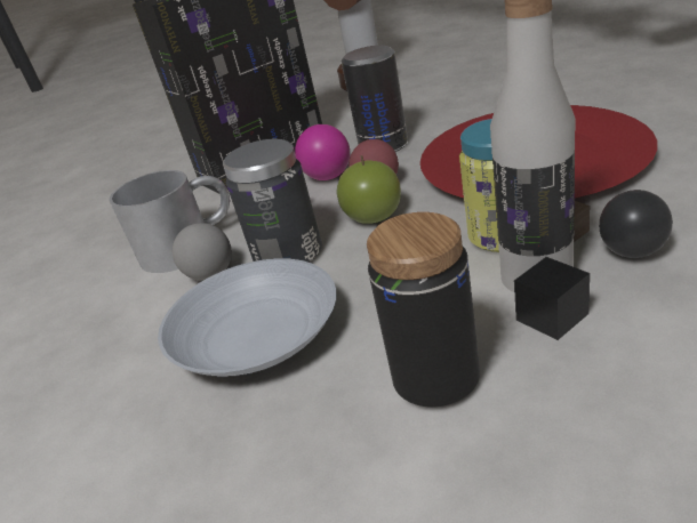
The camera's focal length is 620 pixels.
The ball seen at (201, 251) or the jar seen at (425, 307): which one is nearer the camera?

That would be the jar.

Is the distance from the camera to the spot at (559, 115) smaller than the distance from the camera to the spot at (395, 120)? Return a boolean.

true

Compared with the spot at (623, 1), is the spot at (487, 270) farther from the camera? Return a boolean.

false

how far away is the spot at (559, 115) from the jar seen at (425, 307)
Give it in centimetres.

17.1 cm

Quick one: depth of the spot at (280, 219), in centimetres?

That's 57.1 cm.

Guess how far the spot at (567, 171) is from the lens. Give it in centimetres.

Roughly 44.5 cm from the viewpoint.

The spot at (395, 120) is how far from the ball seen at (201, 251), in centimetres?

About 31.9 cm.

